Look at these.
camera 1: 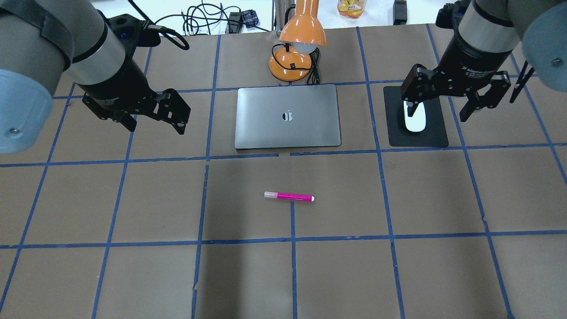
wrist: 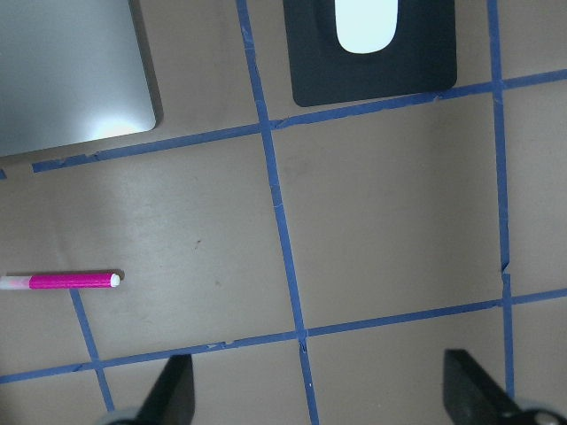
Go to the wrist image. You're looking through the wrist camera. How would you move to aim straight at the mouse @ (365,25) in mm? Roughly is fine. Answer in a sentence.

Aiming the tool tip at the mouse @ (365,25) without moving forward requires 62 millimeters right and 207 millimeters up.

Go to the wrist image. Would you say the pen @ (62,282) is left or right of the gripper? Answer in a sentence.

Compared with the jaws, the pen @ (62,282) is off to the left.

